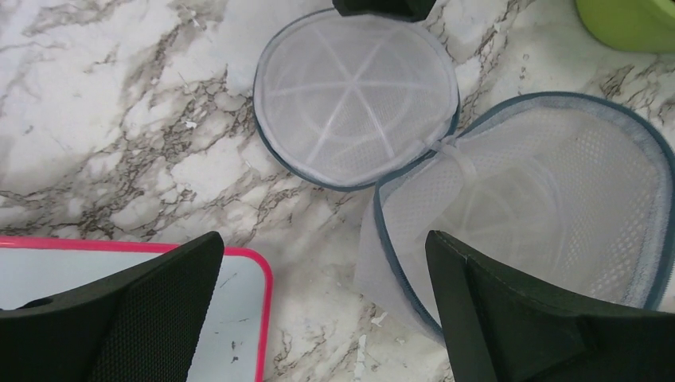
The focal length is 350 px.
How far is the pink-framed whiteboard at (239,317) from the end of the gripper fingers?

~129 millimeters

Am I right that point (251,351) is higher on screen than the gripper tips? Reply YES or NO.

NO

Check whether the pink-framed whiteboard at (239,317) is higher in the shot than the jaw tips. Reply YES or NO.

NO

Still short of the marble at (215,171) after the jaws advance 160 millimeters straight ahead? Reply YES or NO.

NO

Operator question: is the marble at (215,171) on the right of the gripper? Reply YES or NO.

NO

